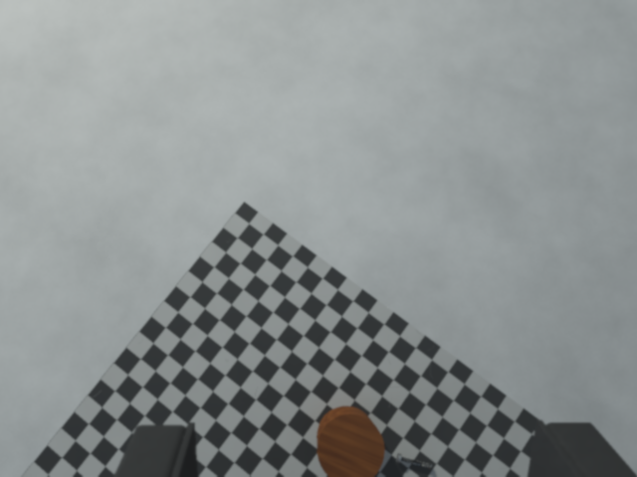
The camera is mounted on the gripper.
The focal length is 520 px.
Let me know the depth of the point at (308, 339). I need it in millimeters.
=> around 358 millimeters
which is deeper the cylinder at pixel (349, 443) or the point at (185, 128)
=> the point at (185, 128)
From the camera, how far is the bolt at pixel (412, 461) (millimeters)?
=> around 338 millimeters
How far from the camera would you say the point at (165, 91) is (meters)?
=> around 0.396 meters
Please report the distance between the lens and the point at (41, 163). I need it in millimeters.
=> around 383 millimeters
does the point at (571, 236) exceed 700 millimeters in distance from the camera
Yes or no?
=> no
